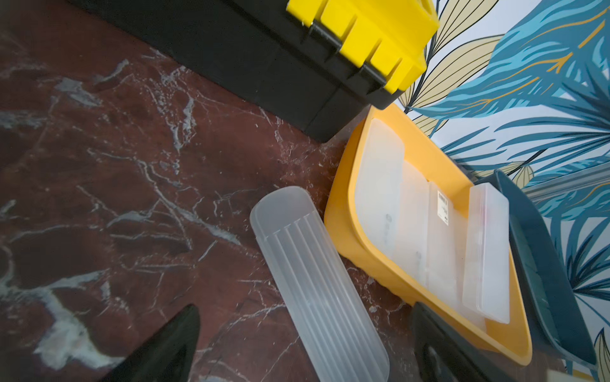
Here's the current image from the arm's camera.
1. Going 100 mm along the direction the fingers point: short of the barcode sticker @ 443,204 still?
Yes.
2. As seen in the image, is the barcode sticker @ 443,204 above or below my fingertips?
Above.
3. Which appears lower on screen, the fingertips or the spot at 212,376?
The spot at 212,376.
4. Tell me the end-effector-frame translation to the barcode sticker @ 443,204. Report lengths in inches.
10.1 in to the right, then 4.4 in down, then 10.8 in forward.
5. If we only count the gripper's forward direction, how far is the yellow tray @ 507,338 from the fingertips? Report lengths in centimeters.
12.2 cm.
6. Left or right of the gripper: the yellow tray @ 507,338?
Right.
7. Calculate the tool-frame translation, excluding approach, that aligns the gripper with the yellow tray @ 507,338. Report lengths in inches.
11.6 in to the right, then 9.1 in down.
